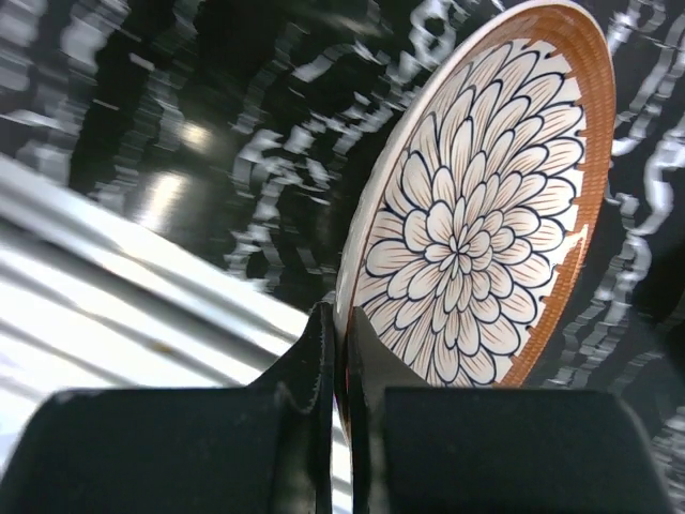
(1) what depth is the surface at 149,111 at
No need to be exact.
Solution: 23 cm
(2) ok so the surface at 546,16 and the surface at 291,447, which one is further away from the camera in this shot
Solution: The surface at 546,16
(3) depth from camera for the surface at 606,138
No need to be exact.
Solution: 22 cm
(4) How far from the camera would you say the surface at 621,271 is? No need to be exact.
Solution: 27 cm
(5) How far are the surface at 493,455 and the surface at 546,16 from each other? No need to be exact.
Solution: 17 cm
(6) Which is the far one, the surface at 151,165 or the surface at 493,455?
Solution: The surface at 151,165
